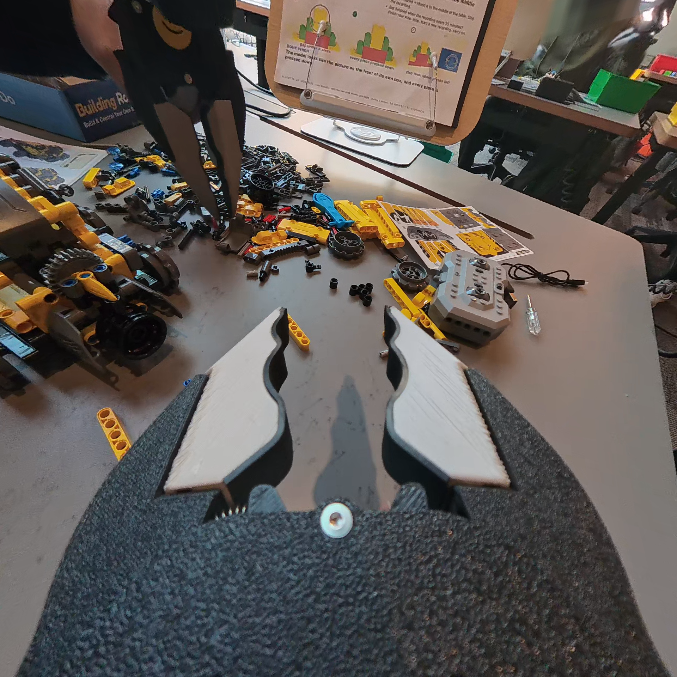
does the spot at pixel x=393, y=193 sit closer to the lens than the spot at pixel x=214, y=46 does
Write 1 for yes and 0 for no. 0
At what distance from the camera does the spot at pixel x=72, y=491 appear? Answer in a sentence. From where the picture was taken, the spot at pixel x=72, y=491 is about 14.6 cm away.
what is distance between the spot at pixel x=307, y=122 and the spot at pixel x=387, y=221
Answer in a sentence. The Euclidean distance from the spot at pixel x=307, y=122 to the spot at pixel x=387, y=221 measures 41.3 cm.
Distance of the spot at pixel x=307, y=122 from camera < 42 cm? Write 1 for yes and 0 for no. 0
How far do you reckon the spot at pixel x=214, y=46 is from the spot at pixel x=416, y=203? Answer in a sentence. As the crow flies, the spot at pixel x=214, y=46 to the spot at pixel x=416, y=203 is 29.5 cm.
